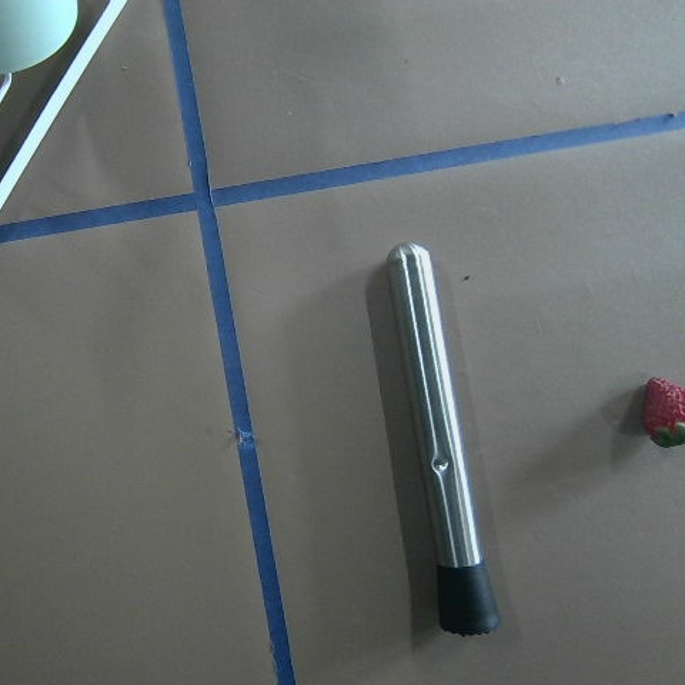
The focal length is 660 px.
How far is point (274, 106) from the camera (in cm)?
36.6
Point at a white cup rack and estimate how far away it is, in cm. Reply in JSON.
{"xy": [34, 134], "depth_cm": 35.8}
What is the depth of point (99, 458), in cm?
36.6
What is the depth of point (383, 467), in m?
0.368
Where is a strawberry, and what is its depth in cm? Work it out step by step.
Location: (678, 417)
Endpoints: (677, 384), (677, 444)
Apparent span = 444 − 384 = 60 px
Actual span ≈ 3.2 cm
Distance from the camera = focal length × actual span ÷ apparent span = 660 × 3.2 ÷ 60 = 35.2 cm
